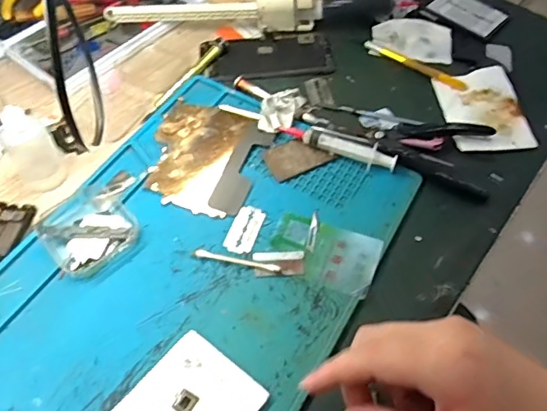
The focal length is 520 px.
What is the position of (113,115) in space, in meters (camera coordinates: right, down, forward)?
(-0.152, -0.087, 0.506)

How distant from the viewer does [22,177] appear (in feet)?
1.495

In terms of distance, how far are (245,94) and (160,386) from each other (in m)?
0.276

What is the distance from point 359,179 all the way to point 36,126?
26.9 cm

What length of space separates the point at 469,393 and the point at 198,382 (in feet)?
0.585

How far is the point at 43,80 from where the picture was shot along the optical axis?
527 millimetres

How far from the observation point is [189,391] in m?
0.357

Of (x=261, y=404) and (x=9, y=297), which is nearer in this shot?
(x=261, y=404)

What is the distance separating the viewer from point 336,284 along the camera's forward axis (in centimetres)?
39.8

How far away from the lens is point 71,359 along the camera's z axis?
375 millimetres

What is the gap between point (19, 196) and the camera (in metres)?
0.460

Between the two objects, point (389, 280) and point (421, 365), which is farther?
point (389, 280)

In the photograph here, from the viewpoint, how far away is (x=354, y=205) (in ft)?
1.433

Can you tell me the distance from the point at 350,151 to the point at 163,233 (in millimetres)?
172

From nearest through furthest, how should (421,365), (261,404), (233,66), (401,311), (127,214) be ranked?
(421,365) < (261,404) < (401,311) < (127,214) < (233,66)

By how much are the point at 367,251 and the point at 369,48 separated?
252 millimetres

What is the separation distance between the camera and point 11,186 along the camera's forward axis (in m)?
0.459

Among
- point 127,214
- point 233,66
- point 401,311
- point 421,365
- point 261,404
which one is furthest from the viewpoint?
point 233,66

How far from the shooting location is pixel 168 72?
1.768ft

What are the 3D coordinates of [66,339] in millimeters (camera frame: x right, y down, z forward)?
(-145, 93, 383)

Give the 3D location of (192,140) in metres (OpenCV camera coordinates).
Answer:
(-0.072, -0.059, 0.475)

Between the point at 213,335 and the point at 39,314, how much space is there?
128mm

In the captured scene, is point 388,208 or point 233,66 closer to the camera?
point 388,208
